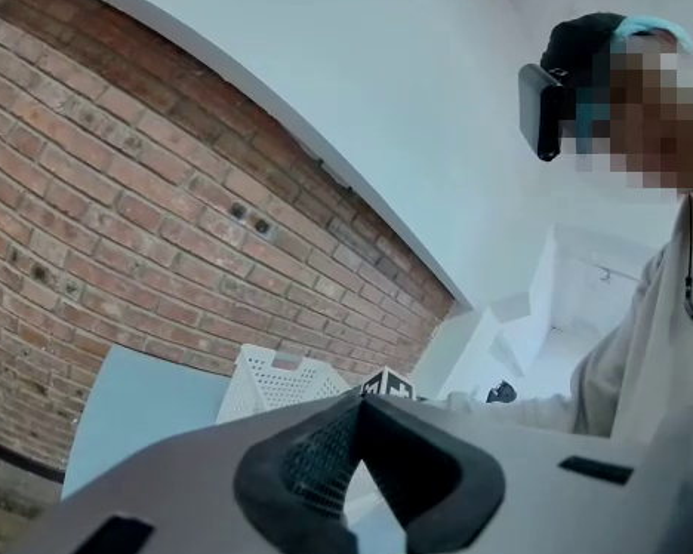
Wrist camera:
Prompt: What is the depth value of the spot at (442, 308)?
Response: The depth is 1170 millimetres.

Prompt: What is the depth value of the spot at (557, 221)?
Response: The depth is 1027 millimetres.

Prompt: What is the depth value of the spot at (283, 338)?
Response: The depth is 687 millimetres.

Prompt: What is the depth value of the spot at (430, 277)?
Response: The depth is 1017 millimetres.

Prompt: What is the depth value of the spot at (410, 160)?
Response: The depth is 587 millimetres.

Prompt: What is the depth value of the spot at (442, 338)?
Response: The depth is 1174 millimetres.

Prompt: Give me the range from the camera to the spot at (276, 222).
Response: That's 579 millimetres.

